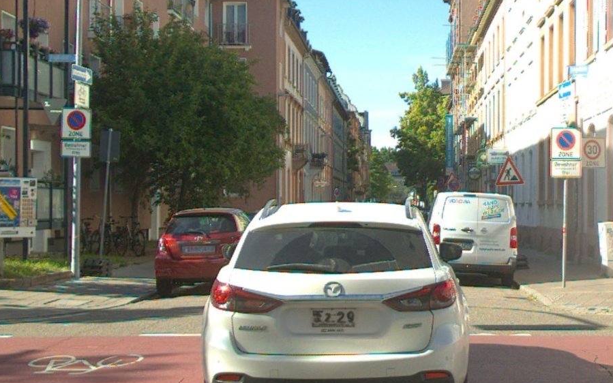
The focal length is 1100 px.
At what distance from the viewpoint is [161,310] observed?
56.3ft

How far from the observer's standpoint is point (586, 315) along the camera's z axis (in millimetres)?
15329

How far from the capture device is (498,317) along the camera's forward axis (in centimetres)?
1480

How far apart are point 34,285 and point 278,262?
46.5ft

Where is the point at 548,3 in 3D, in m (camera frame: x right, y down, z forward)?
(8.03, -5.98, 36.07)

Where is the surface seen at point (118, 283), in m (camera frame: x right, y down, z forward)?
(-3.64, 1.72, 22.21)

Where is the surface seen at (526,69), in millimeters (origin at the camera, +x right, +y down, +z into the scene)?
(8473, -4499, 42000)

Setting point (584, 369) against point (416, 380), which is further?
point (584, 369)

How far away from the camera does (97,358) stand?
11076 millimetres

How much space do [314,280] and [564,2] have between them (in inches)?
1083

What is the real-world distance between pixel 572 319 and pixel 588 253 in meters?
13.9

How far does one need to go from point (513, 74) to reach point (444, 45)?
2971 centimetres

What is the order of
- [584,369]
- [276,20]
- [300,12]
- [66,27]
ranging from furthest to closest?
[300,12] > [276,20] > [66,27] > [584,369]

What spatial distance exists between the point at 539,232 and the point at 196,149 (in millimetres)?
12794

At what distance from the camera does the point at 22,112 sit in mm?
30361

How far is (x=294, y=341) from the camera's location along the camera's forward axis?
6694mm

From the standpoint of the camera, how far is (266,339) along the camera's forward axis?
6708 mm

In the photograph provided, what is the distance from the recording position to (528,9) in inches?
1638

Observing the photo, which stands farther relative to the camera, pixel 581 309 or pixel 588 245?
pixel 588 245

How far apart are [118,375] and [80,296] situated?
32.5 feet

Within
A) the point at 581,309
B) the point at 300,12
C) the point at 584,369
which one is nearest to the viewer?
the point at 584,369

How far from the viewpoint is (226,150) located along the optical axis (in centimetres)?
3327

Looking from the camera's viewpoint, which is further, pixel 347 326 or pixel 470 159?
pixel 470 159
